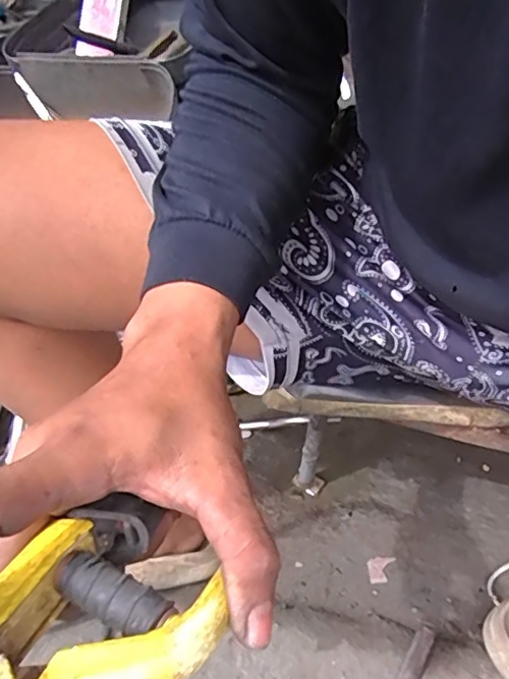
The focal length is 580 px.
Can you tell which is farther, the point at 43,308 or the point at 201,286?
the point at 43,308

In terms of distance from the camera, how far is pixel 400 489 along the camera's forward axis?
0.797 meters

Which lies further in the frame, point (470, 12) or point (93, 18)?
point (93, 18)

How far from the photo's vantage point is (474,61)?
0.230 m

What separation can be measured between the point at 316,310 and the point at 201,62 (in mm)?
186

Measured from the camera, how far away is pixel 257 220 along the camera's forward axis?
1.077 feet

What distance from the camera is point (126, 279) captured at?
0.391 m

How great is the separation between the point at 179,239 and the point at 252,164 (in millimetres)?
67

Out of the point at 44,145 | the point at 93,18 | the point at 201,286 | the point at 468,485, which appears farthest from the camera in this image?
the point at 93,18

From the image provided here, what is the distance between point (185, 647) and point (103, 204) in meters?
0.275

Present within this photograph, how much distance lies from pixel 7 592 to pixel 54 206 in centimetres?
24.1

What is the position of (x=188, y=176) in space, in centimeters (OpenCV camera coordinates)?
(-3.9, -9.6, 34.3)

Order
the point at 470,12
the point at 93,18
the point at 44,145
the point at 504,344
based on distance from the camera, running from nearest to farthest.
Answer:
the point at 470,12, the point at 44,145, the point at 504,344, the point at 93,18

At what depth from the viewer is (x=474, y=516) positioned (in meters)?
0.763

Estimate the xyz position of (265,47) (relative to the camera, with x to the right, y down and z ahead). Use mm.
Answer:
(7, -175, 346)

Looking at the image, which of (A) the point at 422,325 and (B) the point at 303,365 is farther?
(B) the point at 303,365

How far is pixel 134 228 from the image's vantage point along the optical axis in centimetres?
38.4

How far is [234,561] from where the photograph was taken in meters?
0.214

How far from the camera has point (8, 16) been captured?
1321 millimetres

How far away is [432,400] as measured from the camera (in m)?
0.544

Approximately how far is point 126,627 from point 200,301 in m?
0.150

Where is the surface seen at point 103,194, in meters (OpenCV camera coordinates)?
(-0.097, -0.094, 0.377)

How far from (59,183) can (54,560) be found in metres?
0.239
